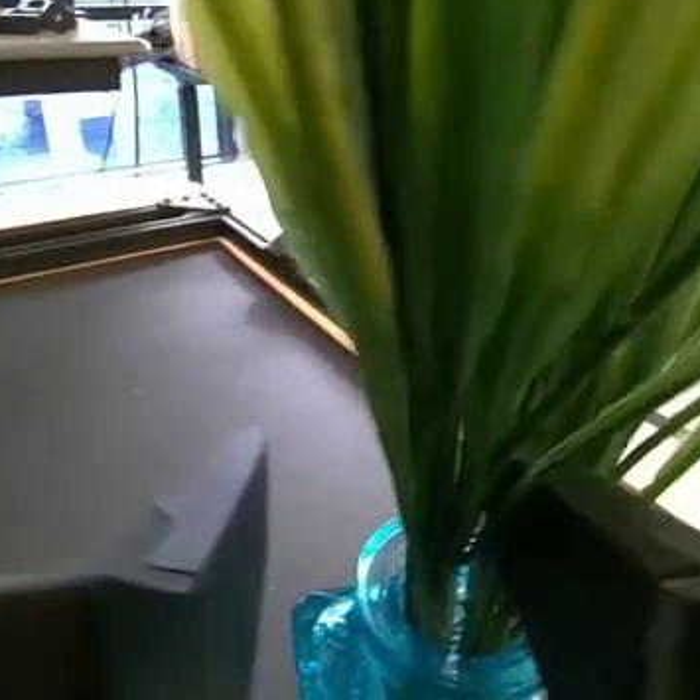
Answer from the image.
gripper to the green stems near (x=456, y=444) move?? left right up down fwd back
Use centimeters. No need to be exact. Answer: right: 1 / up: 1 / back: 2
